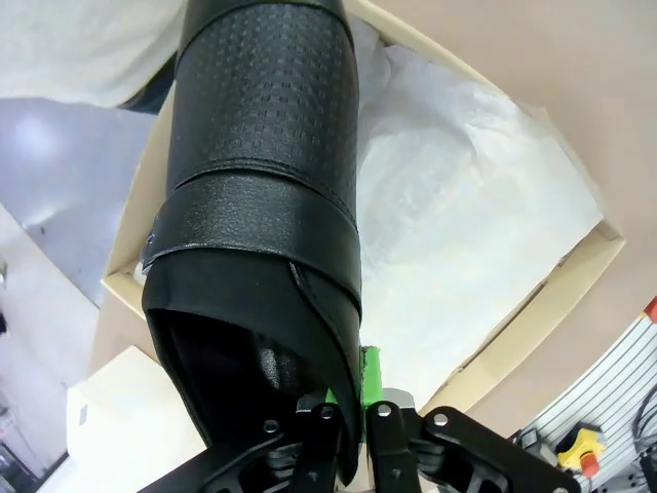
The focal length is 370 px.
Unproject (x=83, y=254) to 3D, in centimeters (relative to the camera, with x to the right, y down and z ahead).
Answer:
(-132.3, -1.3, 172.2)

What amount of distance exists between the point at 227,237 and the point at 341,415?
0.06m

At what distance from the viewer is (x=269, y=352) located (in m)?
0.13

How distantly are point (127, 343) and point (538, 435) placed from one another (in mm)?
737

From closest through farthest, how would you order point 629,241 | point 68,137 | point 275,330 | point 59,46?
point 275,330 < point 59,46 < point 629,241 < point 68,137

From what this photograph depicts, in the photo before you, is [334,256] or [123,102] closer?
[334,256]

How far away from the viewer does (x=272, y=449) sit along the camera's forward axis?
0.09 m

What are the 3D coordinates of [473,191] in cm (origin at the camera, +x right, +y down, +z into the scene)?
(9.8, -4.4, 23.3)

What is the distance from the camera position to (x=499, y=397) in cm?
42.3

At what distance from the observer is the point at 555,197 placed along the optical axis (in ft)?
0.83

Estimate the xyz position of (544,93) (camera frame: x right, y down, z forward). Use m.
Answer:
(0.212, -0.158, 0.294)

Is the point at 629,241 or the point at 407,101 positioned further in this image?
the point at 629,241

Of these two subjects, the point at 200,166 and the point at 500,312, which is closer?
the point at 200,166

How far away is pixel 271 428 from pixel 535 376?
1.395 ft

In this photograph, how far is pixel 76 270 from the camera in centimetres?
177.9

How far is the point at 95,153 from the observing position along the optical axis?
149.3 cm

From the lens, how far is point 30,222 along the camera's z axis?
175.9 cm

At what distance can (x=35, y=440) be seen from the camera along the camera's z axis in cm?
297.0

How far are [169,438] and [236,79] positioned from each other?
48.0cm

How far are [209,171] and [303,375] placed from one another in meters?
0.08

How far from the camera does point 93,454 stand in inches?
20.07

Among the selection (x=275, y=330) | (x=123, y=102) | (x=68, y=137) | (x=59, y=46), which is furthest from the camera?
(x=68, y=137)
